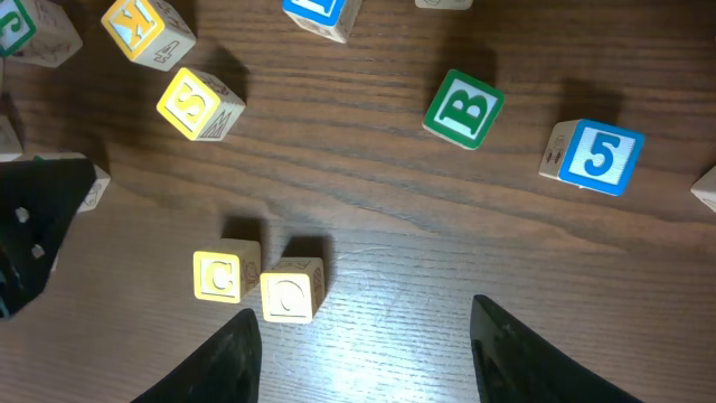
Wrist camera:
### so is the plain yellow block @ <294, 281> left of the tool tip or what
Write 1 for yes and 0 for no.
1

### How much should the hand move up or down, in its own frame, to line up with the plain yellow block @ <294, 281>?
5.5 centimetres down.

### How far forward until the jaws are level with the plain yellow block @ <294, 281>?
9.4 centimetres.

